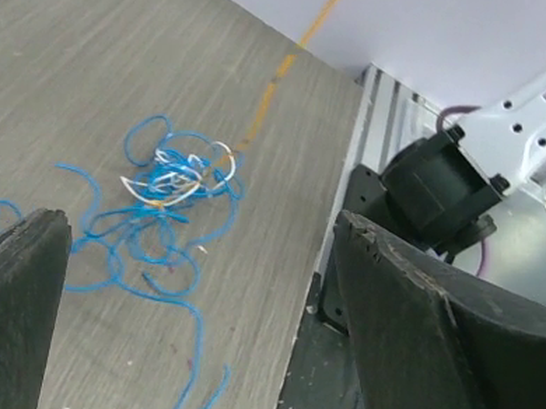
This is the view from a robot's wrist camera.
farther from camera: the spot at (130, 366) than the spot at (34, 364)?
A) No
B) Yes
Answer: B) Yes
What's the distance from my viewpoint to the spot at (521, 391)?
A) 15.0cm
B) 10.0cm
C) 4.5cm
D) 6.7cm
Answer: D) 6.7cm
How far does the spot at (189, 300) lie from the point of view of this shot?
A) 144.4cm
B) 40.7cm
C) 76.7cm
Answer: B) 40.7cm
Please tell me the depth of the spot at (205, 67) as seen from the camera.
A) 227.1cm
B) 89.9cm
C) 142.9cm
D) 56.6cm
Answer: D) 56.6cm
how far away is the spot at (326, 193) from the camera in this shot
A) 19.1cm
B) 27.3cm
C) 38.9cm
D) 55.5cm
Answer: D) 55.5cm
What is the distance between the camera and the spot at (314, 133)?
A) 28.0cm
B) 59.9cm
Answer: B) 59.9cm
How far is it from the spot at (521, 391) over to the spot at (189, 300)?
A) 21.2cm
B) 35.5cm
Answer: B) 35.5cm
